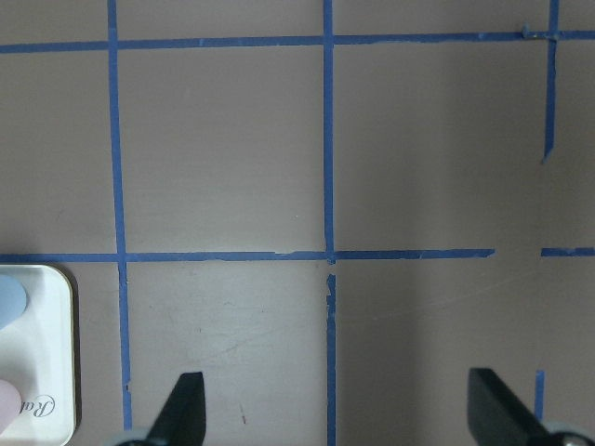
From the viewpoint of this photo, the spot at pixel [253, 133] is 48.9 centimetres away.
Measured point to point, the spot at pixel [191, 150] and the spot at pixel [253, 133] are 7.3 centimetres apart.
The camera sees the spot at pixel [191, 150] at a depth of 49.2 centimetres.
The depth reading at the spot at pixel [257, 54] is 48.2 centimetres.
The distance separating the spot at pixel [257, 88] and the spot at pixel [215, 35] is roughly 7.5 centimetres.
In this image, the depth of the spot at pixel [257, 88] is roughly 48.5 centimetres.
